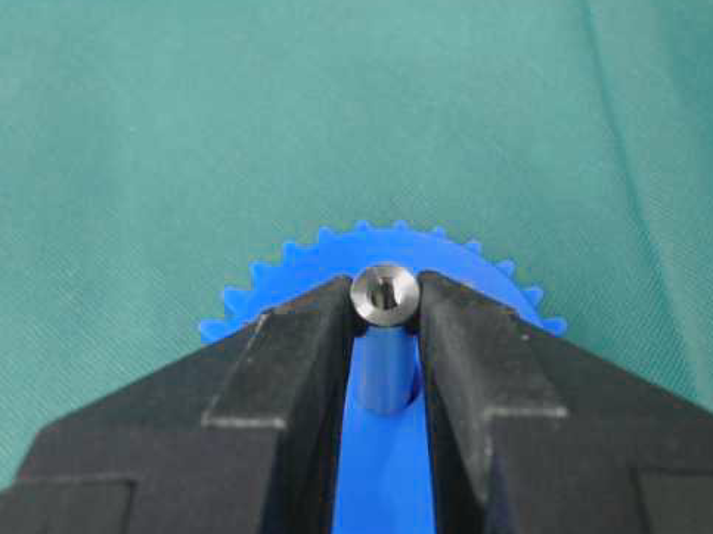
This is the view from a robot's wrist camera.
The camera sees the silvery shaft at 384,292 at a depth of 15.8 cm.
From the viewpoint of this photo, the surface at 219,258 is 26.9 cm away.
The distance from the camera to the surface at 278,62 is 29.8 cm.
Measured from the camera, the surface at 526,376 is 9.7 cm away.
The distance between the lens and the surface at 439,210 is 27.5 cm.
A string stretched from the surface at 439,210 to the silvery shaft at 384,292 would measure 12.0 cm.
